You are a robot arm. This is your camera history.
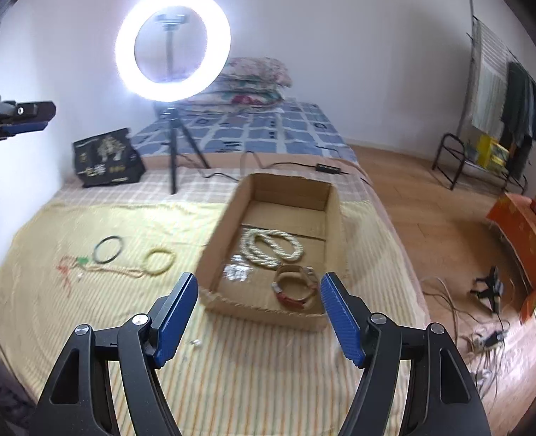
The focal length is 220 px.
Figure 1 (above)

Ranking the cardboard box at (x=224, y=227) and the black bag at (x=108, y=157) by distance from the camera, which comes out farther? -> The black bag.
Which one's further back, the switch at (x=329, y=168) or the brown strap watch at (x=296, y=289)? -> The switch.
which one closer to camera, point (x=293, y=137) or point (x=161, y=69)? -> Point (x=161, y=69).
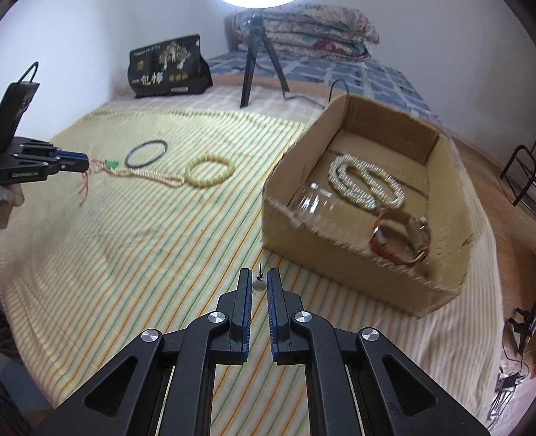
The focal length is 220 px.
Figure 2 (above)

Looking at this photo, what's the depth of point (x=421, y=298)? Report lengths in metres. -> Roughly 0.119 meters.
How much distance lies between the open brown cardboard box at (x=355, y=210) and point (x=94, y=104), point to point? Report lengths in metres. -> Roughly 0.743 meters.
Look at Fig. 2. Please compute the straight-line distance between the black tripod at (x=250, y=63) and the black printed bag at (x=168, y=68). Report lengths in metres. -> Roughly 0.222 meters.
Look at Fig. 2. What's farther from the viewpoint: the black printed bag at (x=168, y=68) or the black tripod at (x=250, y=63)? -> The black printed bag.
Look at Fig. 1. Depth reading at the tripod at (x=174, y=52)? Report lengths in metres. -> Roughly 0.318 meters.
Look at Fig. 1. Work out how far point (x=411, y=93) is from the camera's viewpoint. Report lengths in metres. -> Roughly 1.281 meters.
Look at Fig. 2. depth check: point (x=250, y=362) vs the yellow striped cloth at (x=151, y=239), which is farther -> The yellow striped cloth at (x=151, y=239).
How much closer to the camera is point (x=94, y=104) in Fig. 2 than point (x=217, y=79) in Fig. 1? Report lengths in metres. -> 0.535 meters.
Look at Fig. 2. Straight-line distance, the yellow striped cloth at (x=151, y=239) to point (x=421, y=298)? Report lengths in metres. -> Roughly 0.238 meters.
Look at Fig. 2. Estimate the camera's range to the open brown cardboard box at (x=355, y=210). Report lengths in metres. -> Roughly 0.208 meters.
